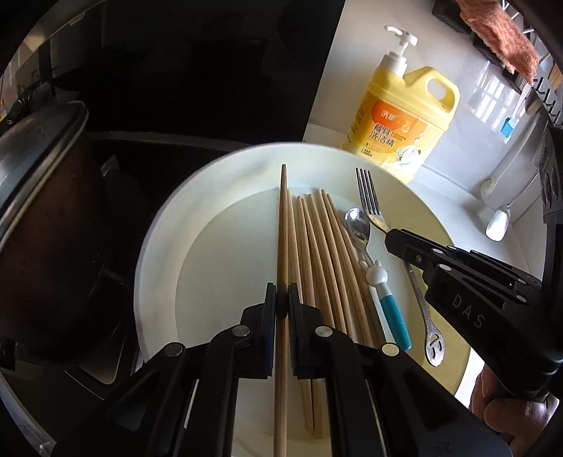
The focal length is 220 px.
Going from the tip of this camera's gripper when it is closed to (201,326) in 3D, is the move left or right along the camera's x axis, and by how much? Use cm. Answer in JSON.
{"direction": "left", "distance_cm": 6.2}

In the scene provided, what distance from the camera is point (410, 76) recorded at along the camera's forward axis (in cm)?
18.8

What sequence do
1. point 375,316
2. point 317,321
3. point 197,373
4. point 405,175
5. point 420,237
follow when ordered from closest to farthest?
point 197,373
point 317,321
point 420,237
point 375,316
point 405,175

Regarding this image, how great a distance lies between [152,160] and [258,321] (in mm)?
310

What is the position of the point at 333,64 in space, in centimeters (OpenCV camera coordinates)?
(8.2, -26.7, 25.2)

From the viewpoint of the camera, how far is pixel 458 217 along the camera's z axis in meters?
0.358

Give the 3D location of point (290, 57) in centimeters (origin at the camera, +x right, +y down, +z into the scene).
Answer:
(1.0, -21.5, 19.5)

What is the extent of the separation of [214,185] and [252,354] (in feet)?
0.498

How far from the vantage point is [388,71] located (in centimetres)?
18.5

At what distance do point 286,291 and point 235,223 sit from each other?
0.105 meters

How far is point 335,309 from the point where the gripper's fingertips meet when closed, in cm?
6.1

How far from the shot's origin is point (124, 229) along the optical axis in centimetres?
15.5

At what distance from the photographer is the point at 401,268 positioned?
220 millimetres

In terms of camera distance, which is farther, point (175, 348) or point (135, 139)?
point (135, 139)

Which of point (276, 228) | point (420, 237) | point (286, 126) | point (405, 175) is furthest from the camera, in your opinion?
point (405, 175)

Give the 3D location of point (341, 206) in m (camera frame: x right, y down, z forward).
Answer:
(0.072, -0.034, 0.248)

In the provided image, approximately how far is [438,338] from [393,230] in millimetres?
88

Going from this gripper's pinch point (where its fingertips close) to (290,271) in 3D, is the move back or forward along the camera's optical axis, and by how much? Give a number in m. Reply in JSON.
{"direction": "forward", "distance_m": 0.055}

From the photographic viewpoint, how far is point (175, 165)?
0.908ft

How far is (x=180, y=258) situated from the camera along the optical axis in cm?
16.9

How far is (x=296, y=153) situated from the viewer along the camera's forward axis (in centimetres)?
21.4

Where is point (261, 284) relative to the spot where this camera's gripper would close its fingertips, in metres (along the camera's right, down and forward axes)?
(-0.017, 0.007, 0.050)

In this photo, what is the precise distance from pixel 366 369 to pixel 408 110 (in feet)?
0.963

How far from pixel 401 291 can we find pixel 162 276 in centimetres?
22.8

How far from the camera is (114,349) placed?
12.4 centimetres

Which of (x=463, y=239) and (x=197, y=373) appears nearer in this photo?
(x=197, y=373)
